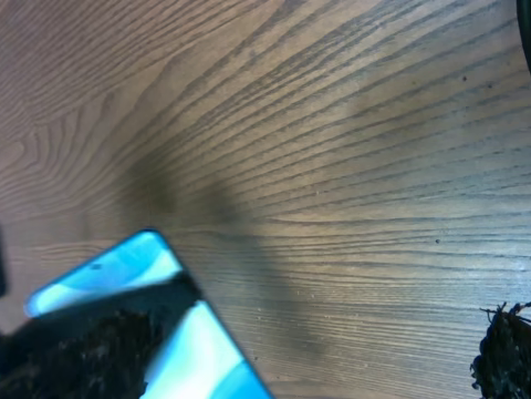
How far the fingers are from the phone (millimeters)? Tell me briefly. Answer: From the end effector fingertips to the phone it is 149 mm.
